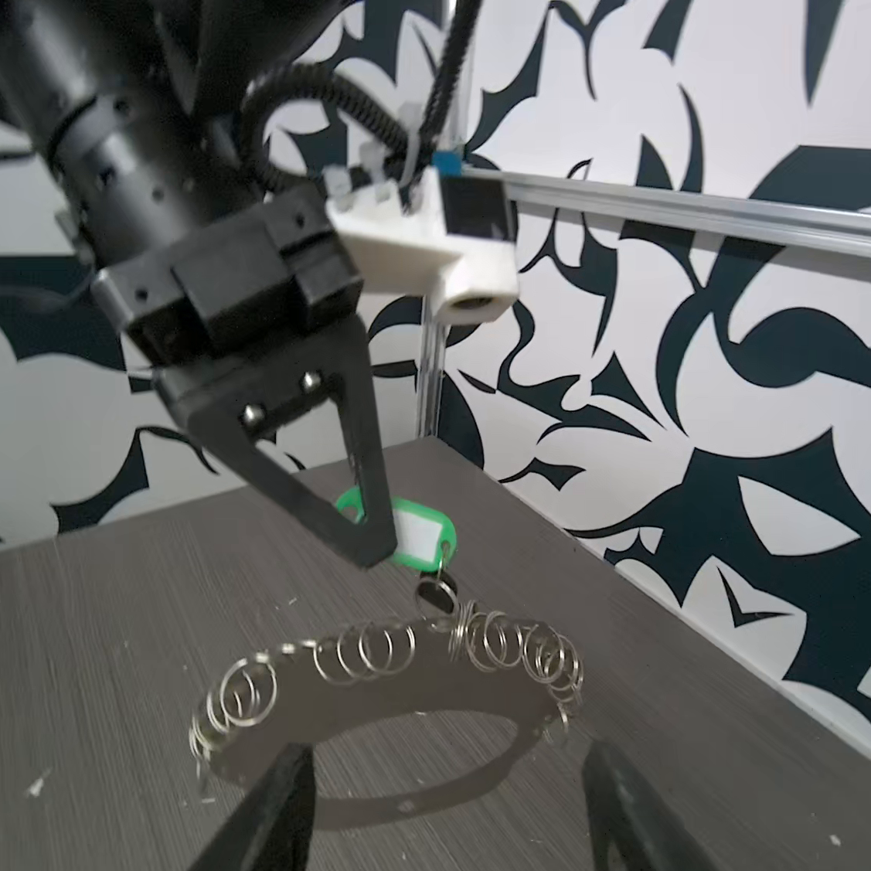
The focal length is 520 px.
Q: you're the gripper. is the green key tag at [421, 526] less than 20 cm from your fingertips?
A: Yes.
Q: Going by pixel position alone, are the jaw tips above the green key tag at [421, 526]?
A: No.
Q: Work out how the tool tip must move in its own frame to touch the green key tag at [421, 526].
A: 1.0 cm to the left, 2.1 cm down, 10.8 cm forward.
